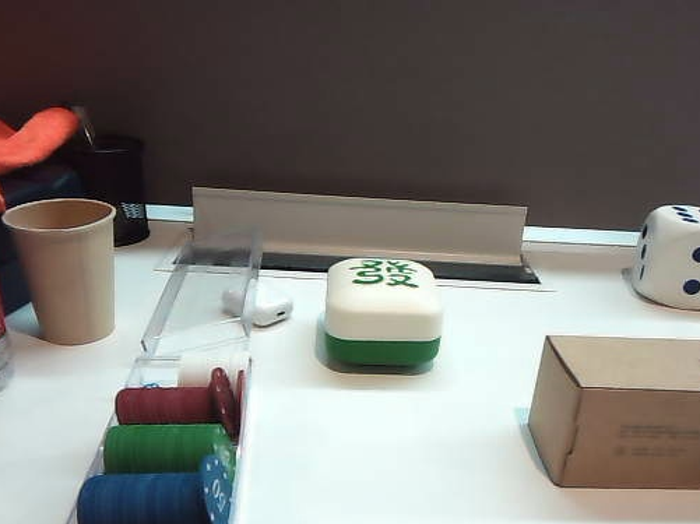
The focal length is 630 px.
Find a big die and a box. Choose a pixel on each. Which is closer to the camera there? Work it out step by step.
Big die: pixel (690, 248), depth ~ 58.5 cm
Box: pixel (629, 412), depth ~ 34.7 cm
Depths: 34.7 < 58.5
Closer: box
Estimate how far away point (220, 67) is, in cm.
65.8
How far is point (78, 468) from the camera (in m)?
0.355
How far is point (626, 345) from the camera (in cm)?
38.7
